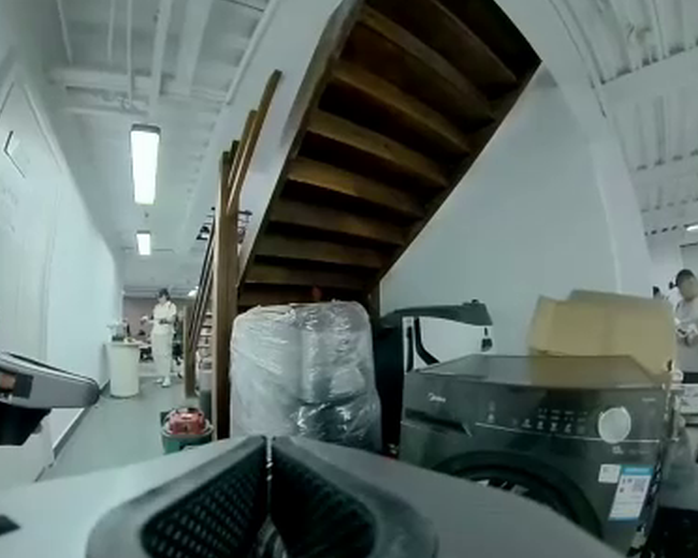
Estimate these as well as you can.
Q1. Estimate the distance between the camera and the spot at (174, 474). Use centimetres.
A1. approximately 6 cm

Q2. Estimate the distance between the camera and the spot at (294, 47). Use centimetres.
A2. approximately 119 cm

Q3. Estimate the distance between the camera and the spot at (204, 306). Use centimetres.
A3. approximately 241 cm

Q4. Estimate the distance between the camera and the spot at (401, 332). Use centimetres.
A4. approximately 166 cm

Q5. Estimate the distance between the camera and the spot at (227, 386). Use centimetres.
A5. approximately 163 cm

Q6. Estimate the distance between the camera and the spot at (442, 382). Use centimetres.
A6. approximately 67 cm

